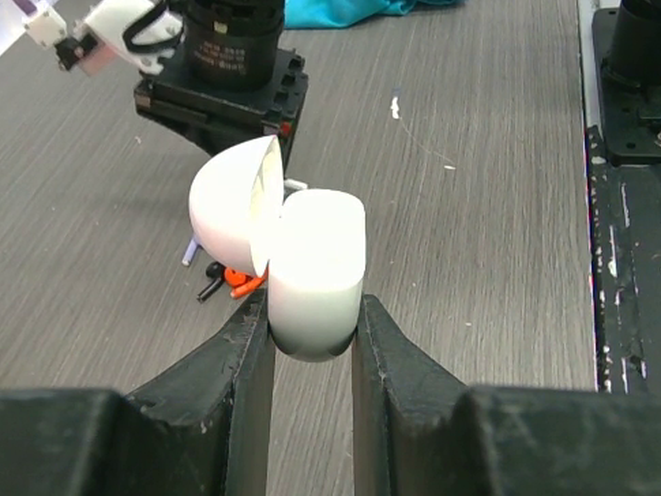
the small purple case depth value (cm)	not in this picture
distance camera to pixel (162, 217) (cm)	43.5
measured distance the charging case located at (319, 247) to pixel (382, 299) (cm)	24.1
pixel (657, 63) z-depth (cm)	38.8
